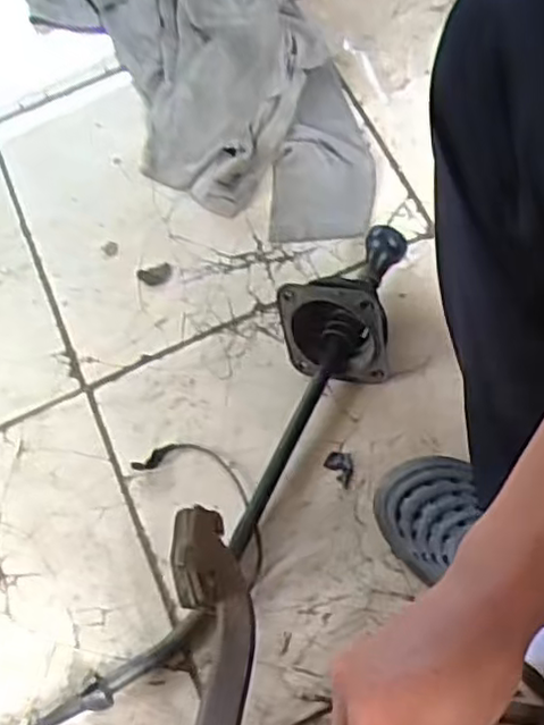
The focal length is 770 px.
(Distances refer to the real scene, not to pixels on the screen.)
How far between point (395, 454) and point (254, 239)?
0.290m

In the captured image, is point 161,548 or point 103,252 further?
point 103,252

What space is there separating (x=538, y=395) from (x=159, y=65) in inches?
27.48

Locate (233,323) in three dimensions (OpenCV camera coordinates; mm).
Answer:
(-36, -36, 830)

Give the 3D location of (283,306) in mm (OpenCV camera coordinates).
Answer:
(14, -49, 749)

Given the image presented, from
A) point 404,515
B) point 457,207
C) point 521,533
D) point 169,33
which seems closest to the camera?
point 521,533

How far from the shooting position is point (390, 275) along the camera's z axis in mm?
829

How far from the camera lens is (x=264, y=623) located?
2.216 ft

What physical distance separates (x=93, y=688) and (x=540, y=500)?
0.467 meters

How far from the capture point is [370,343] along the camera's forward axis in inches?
29.36

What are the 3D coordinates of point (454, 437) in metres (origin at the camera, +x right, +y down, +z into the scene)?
(0.178, 0.073, 0.726)

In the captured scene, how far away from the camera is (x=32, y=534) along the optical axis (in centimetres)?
75.4

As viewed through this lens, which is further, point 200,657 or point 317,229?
point 317,229

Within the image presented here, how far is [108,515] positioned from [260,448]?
0.157 meters

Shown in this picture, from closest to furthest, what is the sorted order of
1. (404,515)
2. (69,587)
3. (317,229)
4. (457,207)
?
(457,207) < (404,515) < (69,587) < (317,229)

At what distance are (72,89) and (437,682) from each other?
866 mm

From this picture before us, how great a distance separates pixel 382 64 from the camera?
95.9cm

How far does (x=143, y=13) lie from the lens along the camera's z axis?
99.3 centimetres

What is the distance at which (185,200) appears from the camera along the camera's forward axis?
90.0 centimetres

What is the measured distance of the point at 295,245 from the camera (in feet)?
2.805

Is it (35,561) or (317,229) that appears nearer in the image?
(35,561)

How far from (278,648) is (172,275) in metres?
0.414

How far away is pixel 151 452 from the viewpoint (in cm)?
76.9
